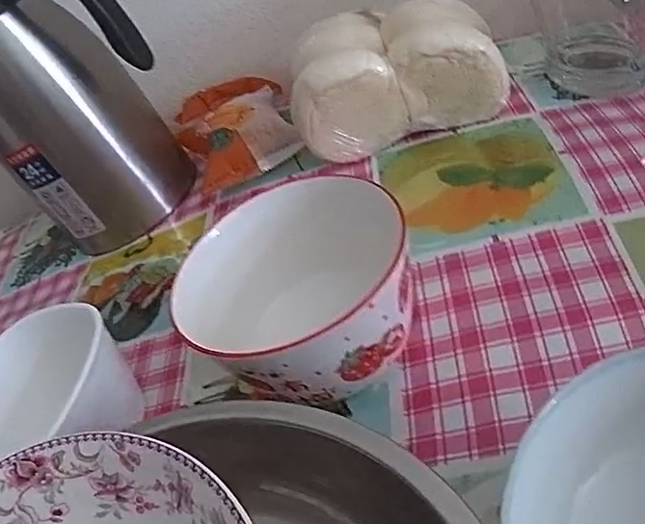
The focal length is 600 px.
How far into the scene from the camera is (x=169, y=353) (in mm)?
343

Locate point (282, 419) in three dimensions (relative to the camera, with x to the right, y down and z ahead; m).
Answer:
(-0.014, 0.054, 0.198)

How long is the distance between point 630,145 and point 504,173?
8.5 centimetres

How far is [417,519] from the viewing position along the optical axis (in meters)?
0.158

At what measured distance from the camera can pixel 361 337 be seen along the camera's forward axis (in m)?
0.235

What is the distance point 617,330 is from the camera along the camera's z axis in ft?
0.802

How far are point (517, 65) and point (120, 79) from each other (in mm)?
307

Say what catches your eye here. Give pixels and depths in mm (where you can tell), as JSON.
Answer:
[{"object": "strawberry-patterned bowl", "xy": [290, 287], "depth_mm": 325}, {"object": "small white bowl", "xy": [40, 385], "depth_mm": 334}, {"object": "steel thermos jug", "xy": [49, 116], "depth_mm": 397}, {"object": "glass mug", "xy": [590, 9]}, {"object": "round metal basin", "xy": [388, 510], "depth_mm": 168}]

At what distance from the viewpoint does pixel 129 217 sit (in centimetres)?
45.7

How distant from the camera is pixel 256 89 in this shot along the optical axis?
1.621 feet

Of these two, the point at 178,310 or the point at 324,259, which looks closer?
the point at 178,310

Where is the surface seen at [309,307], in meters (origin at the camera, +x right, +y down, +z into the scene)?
(-0.007, 0.025, 0.320)

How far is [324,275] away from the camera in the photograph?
321 mm

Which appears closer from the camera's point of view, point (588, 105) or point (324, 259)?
point (324, 259)

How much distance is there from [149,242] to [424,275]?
0.766ft

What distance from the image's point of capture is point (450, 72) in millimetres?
369

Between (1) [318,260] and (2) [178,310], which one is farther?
(1) [318,260]

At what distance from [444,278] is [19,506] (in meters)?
0.226
